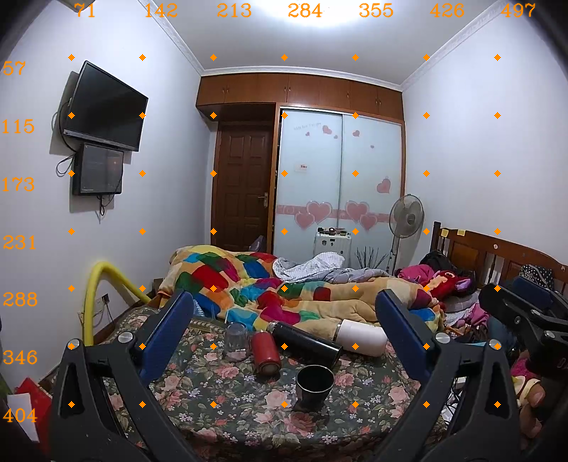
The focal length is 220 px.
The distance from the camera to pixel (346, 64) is 1.88m.
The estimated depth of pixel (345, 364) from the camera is 0.46m.
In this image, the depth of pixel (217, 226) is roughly 3.08m.
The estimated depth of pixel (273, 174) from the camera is 2.33m.
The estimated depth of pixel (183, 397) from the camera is 0.32m.
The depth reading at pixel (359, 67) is 1.88m.
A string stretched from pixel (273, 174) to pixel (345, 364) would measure 2.11m.
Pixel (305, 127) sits 2.28m from the camera.
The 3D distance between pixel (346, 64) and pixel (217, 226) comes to 2.74m.
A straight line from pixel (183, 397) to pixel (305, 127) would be 2.51m long.
